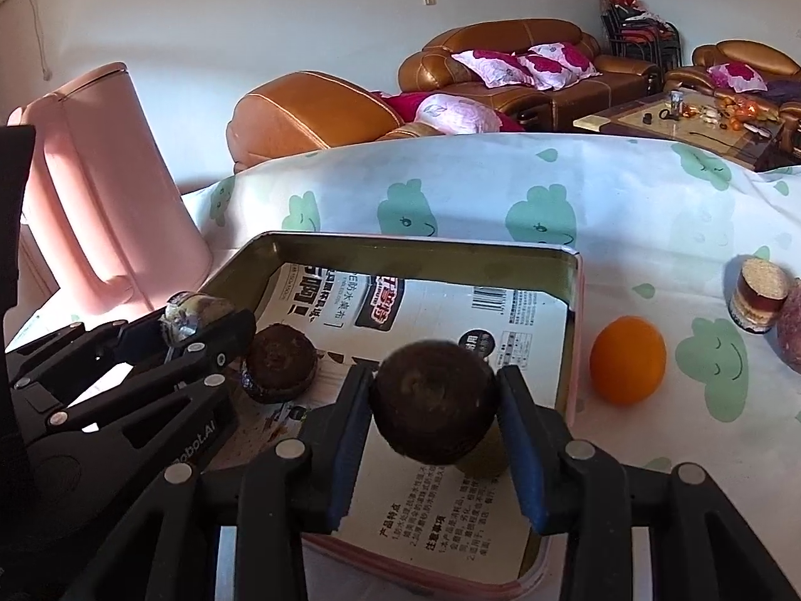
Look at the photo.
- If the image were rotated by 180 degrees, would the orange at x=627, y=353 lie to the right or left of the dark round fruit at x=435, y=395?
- Left.
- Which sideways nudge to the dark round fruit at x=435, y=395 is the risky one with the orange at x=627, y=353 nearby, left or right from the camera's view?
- Right.
